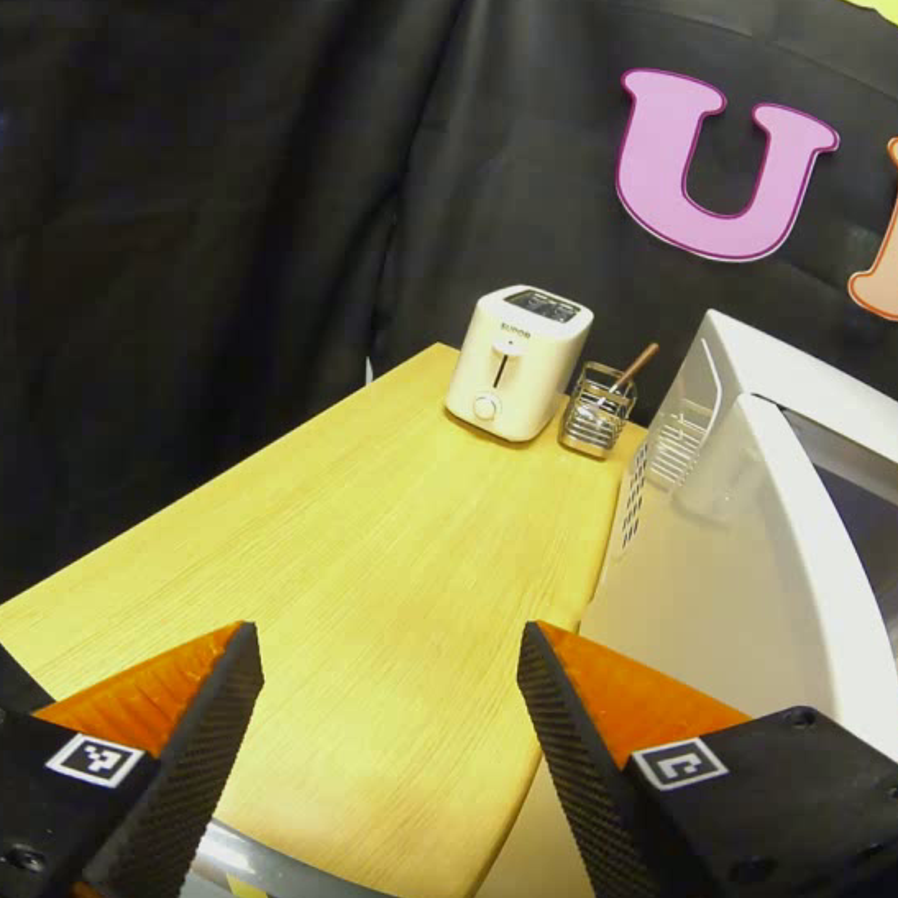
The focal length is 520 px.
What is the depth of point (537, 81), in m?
0.658
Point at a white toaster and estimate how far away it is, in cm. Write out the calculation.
Position in the image: (514, 361)
Edges: (462, 342), (565, 381)
Apparent size = √((565 − 462)² + (381 − 342)²) = 110 px
Physical size ≈ 13.1 cm
Depth = focal length × physical size ÷ apparent size = 520 × 13.1 ÷ 110 = 61.9 cm
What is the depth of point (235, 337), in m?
0.662
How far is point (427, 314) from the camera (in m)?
0.890
